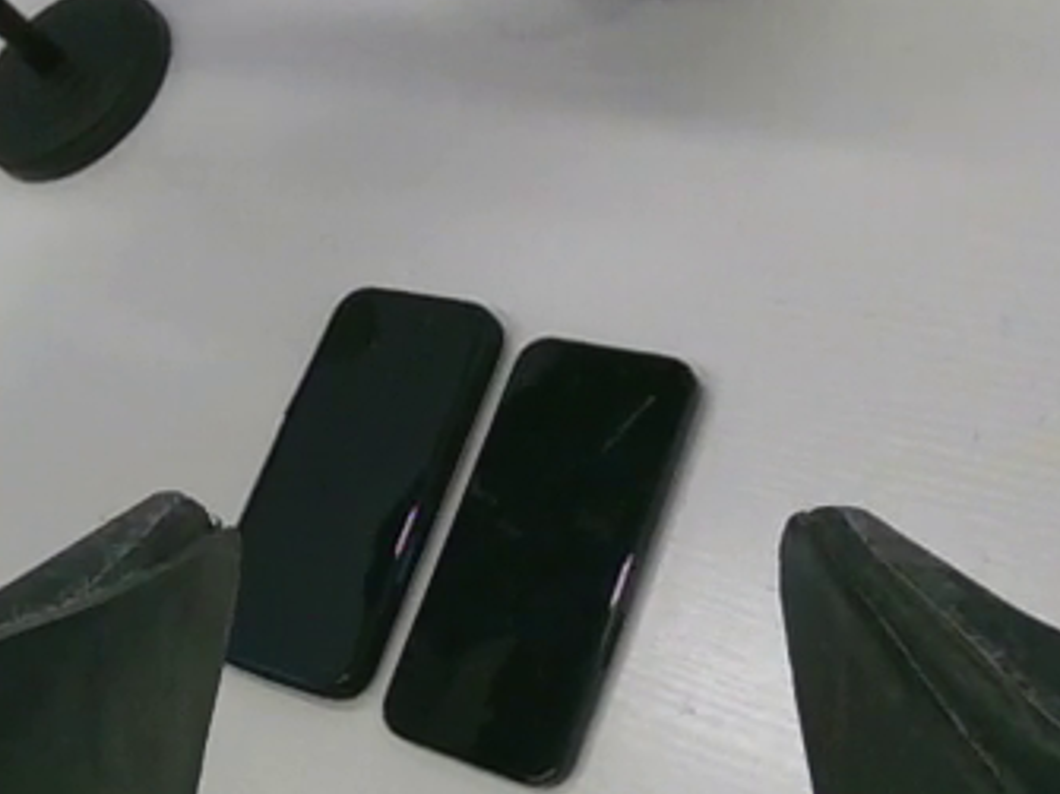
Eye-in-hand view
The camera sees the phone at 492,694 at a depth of seventeen inches.
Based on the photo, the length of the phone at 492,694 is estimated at six inches.
